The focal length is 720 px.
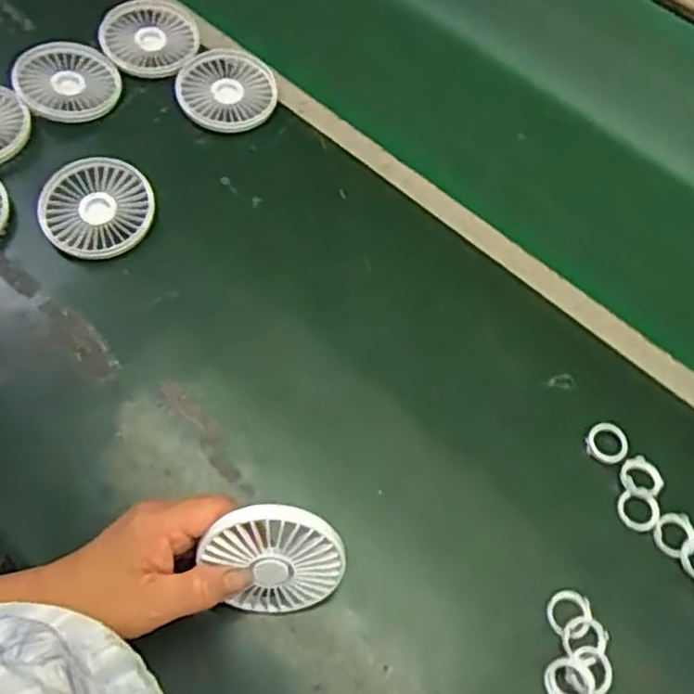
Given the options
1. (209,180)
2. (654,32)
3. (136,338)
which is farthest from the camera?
(654,32)

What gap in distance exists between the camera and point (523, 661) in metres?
0.460

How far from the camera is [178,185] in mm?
615

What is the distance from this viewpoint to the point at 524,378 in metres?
0.557

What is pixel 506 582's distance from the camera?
0.481 metres

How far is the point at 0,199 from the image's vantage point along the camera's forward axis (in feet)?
1.914

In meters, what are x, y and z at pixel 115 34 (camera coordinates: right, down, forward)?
(-0.216, -0.291, 0.671)

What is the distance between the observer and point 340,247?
0.602 meters

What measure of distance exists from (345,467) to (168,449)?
12.5 cm

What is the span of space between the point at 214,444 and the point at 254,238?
0.182m

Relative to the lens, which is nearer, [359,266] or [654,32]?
[359,266]

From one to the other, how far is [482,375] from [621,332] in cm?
12.3

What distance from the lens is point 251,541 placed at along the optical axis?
0.425 m

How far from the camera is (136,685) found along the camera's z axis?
1.214ft

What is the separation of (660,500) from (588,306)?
6.53 inches

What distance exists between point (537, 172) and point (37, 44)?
0.468 meters

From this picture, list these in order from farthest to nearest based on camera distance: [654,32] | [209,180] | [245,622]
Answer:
[654,32] → [209,180] → [245,622]

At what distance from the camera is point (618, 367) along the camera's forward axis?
56.5 centimetres

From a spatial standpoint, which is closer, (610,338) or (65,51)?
(610,338)

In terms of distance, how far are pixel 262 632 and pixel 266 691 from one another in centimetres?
3.4

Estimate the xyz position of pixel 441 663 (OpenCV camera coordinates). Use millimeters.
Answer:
(60, 202, 460)

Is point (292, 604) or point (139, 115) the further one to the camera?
point (139, 115)

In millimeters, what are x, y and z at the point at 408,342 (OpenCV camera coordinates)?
(49, -3, 571)
